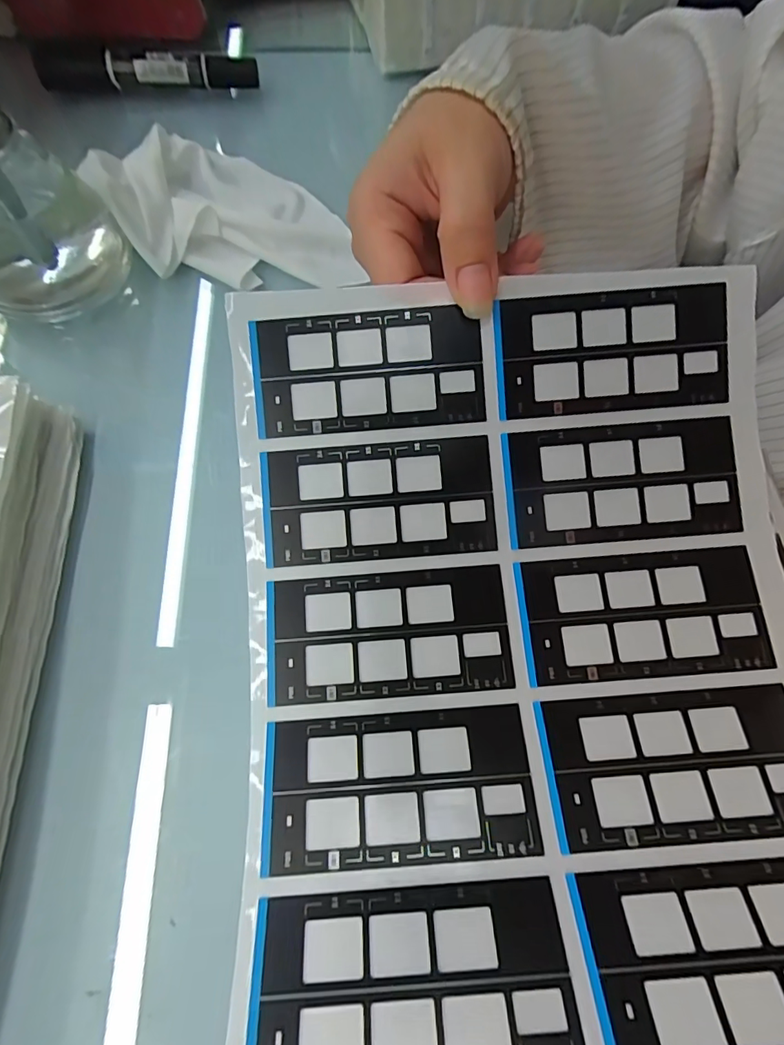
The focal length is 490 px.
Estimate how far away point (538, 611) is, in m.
0.149
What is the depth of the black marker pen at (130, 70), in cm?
33.5
